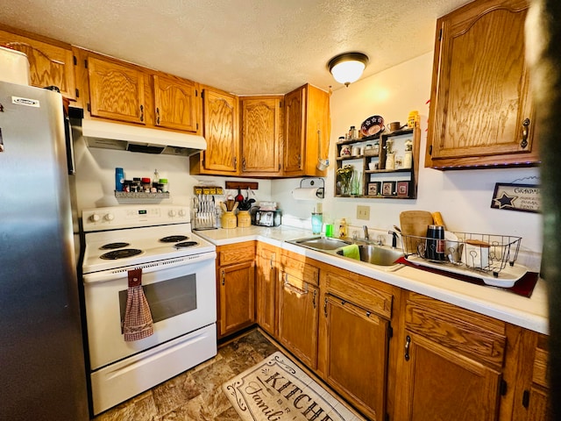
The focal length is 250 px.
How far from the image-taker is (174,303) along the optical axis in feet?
5.40

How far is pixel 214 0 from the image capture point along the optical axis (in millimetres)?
1208

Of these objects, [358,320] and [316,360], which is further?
[316,360]

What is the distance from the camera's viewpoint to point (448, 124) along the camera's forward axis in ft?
4.20

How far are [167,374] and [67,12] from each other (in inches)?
86.2

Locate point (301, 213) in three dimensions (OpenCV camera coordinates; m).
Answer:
(0.21, 0.03, 2.49)

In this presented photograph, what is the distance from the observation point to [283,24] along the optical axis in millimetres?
1361

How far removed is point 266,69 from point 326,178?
101 centimetres

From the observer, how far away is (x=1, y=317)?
1.00 metres

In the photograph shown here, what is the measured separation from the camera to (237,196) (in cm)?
262

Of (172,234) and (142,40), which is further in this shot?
(172,234)

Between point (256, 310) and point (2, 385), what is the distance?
152 centimetres

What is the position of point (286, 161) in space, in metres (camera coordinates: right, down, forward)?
(0.05, -0.45, 2.29)

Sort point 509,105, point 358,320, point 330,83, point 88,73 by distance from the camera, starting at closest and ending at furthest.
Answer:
point 509,105
point 358,320
point 88,73
point 330,83

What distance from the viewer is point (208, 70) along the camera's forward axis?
1.87m

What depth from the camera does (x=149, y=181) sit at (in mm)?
2092

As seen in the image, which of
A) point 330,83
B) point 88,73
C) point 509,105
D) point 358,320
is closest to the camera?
point 509,105

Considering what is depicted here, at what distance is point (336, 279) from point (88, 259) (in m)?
1.48

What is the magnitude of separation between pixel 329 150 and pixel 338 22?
1.04 meters

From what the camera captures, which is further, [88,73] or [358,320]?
[88,73]

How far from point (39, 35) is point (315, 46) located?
165cm

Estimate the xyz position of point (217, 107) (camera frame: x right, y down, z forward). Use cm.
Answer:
(-56, -92, 219)

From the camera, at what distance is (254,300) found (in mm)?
2184
